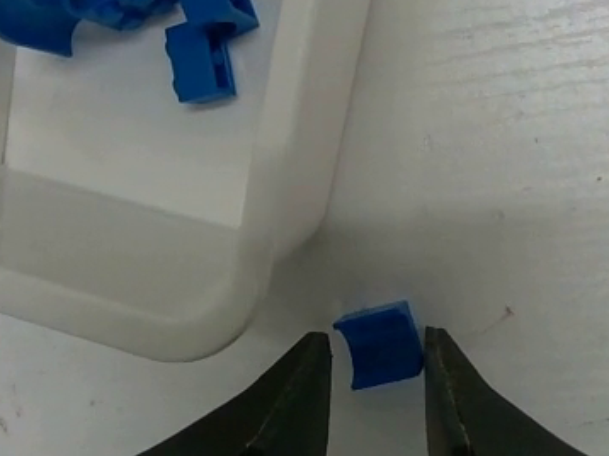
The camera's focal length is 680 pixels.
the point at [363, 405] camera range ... 15.6 cm
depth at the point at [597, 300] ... 13.7 cm
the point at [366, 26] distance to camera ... 14.7 cm
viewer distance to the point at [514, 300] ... 14.2 cm
